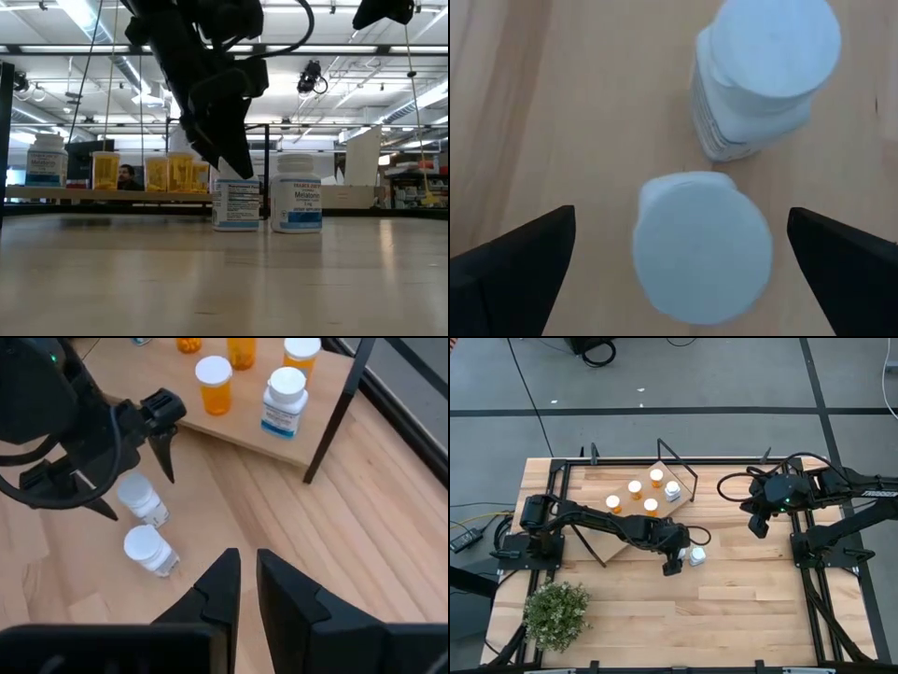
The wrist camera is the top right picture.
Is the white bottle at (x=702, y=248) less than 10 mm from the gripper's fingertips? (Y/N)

N

